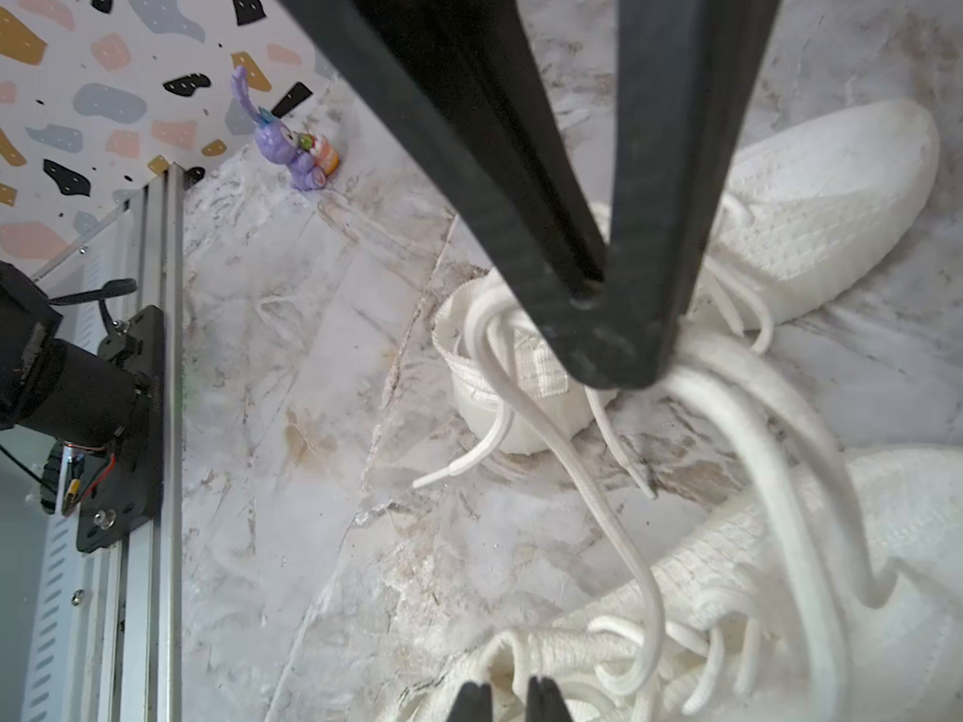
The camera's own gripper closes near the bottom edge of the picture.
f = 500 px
Query: Q: in the gripper's own frame, how should the end effector translate to align with the small purple toy at (278, 141) in centimetres? Positive means right and down.
Result: [-19, -9]
